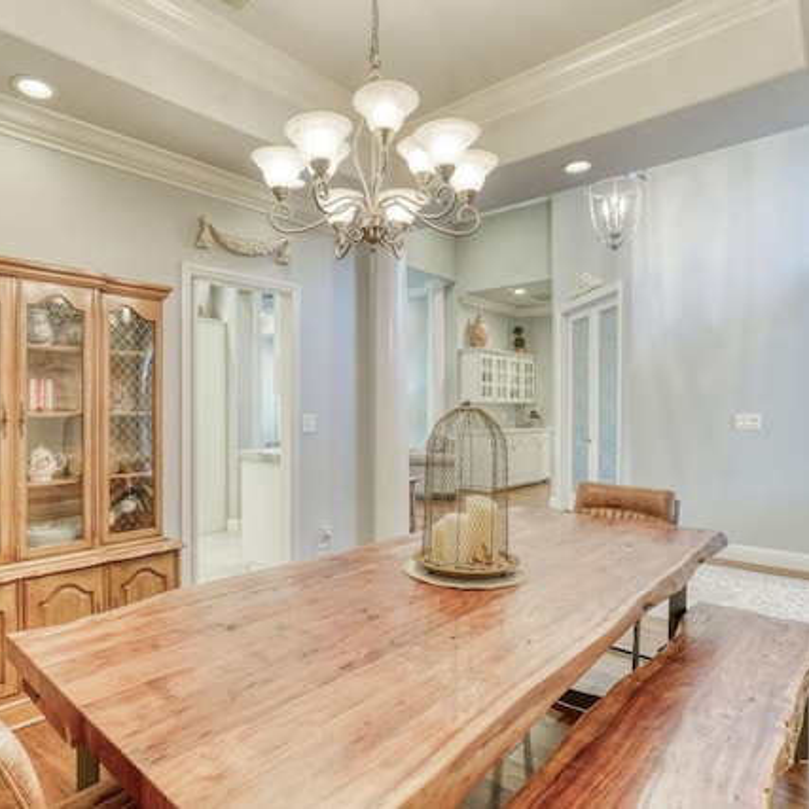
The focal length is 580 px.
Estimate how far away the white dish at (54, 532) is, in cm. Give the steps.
Opposite edges: (26, 537), (82, 528)
True size ≈ 24.4 cm
Apparent size = √((82 - 26)² + (537 - 528)²) = 57 px
Distance from the camera = focal length × true size / apparent size = 580 × 24.4 / 57 = 248.3 cm
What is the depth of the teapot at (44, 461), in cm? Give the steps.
Opposite edges: (27, 463), (66, 463)
True size ≈ 17.0 cm
Apparent size = 66 - 27 = 39 px
Distance from the camera = focal length × true size / apparent size = 580 × 17.0 / 39 = 252.8 cm
